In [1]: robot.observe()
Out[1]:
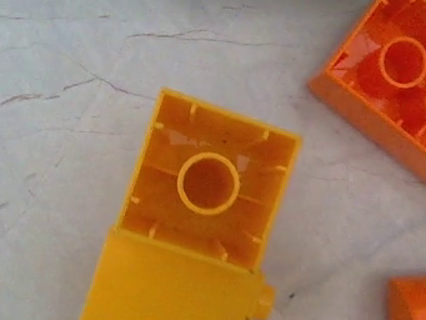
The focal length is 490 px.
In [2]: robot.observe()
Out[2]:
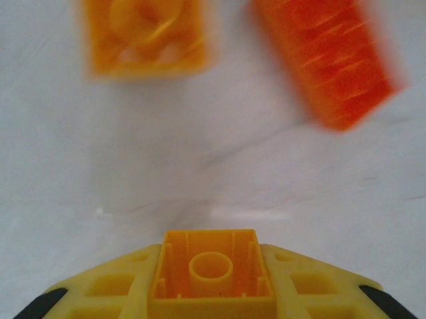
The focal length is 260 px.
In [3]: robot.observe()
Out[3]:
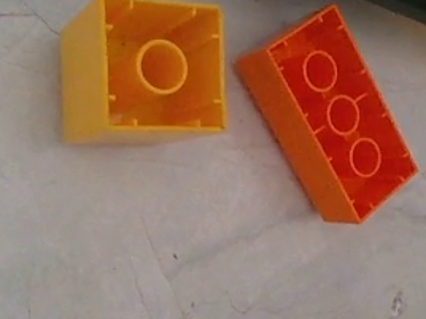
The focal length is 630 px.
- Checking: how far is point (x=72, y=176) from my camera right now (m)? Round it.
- 0.18 m
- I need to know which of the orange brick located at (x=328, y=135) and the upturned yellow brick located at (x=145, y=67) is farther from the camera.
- the orange brick
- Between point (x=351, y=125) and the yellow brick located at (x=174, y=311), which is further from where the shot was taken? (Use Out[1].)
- point (x=351, y=125)
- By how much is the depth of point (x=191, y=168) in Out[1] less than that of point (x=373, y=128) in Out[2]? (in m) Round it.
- 0.03 m
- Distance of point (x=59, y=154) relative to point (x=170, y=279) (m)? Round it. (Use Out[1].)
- 0.06 m
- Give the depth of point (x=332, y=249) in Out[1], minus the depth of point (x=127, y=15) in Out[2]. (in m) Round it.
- 0.08 m
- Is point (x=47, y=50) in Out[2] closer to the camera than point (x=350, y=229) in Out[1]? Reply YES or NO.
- YES
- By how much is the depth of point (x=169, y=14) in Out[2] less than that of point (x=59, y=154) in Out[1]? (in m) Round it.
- 0.07 m
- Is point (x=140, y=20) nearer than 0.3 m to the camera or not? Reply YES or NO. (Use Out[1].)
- YES
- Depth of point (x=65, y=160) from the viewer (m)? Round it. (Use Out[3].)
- 0.18 m
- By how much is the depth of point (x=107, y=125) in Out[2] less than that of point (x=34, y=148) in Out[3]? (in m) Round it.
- 0.07 m
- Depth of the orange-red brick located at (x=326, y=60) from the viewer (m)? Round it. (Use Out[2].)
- 0.10 m
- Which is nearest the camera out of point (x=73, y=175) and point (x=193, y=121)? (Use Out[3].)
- point (x=193, y=121)
